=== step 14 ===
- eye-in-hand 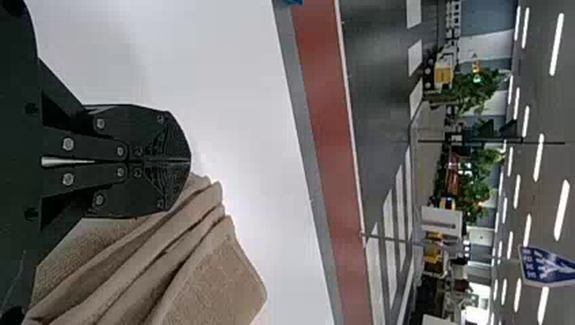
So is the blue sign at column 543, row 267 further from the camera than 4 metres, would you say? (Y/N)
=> N
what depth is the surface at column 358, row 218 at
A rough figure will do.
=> About 3.5 metres
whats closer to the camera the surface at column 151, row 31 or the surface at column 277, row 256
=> The surface at column 151, row 31
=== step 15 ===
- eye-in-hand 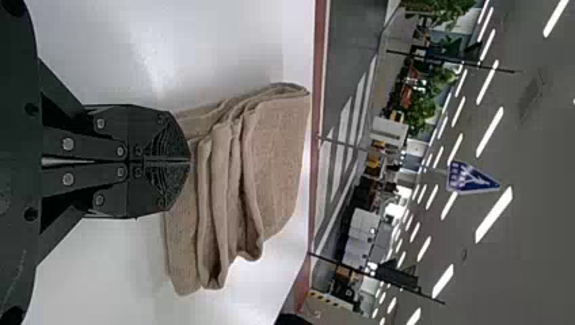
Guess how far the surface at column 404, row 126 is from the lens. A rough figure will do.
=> About 7.6 metres
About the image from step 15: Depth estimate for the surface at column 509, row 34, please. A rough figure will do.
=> About 7.1 metres
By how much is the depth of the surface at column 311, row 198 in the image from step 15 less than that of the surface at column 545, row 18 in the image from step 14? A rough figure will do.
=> 3.1 metres
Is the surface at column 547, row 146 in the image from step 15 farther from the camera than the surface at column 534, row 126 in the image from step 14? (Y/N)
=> N
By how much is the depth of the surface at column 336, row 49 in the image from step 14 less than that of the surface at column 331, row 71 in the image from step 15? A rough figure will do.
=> 0.8 metres
